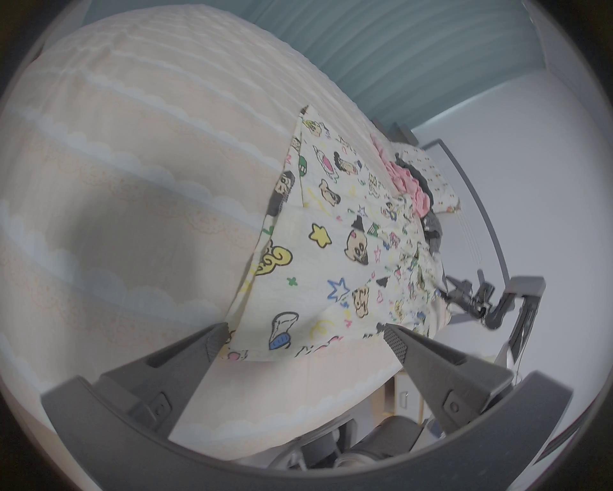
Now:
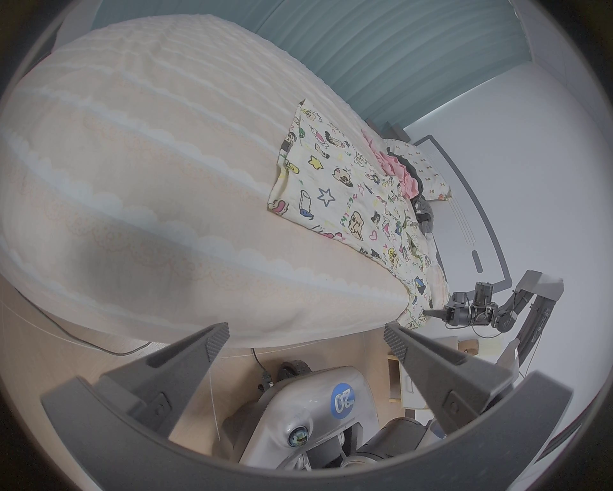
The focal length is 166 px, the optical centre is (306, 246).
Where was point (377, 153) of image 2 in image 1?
[388, 164]
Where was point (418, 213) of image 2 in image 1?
[426, 230]
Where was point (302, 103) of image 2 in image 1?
[304, 110]
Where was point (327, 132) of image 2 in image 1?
[336, 154]
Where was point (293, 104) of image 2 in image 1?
[292, 113]
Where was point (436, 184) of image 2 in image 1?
[445, 195]
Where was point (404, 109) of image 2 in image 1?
[414, 110]
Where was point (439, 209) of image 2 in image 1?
[447, 222]
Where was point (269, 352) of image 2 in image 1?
hidden
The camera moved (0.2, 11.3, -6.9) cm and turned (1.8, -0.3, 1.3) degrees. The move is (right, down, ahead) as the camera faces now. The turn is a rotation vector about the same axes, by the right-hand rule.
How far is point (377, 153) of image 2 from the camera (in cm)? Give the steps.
Same point in image 1: (388, 164)
Lens distortion: too large to triangulate
Depth by eye ≈ 69.9 cm
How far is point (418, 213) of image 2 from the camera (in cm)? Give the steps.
Same point in image 1: (426, 230)
Lens distortion: too large to triangulate
Depth by eye ≈ 85.4 cm
